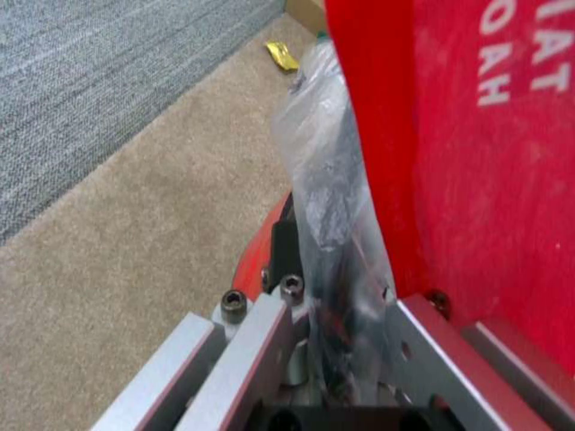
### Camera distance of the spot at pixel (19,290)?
316 millimeters, roughly.

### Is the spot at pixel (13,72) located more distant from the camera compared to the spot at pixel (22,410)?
yes

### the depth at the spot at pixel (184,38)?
It's 587 millimeters away.

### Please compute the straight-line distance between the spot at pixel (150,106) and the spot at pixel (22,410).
Roughly 349 millimeters in a straight line.

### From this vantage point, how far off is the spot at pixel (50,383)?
It's 292 millimeters away.

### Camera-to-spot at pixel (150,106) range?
Looks like 486 millimeters.

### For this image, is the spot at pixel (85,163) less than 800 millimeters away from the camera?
yes

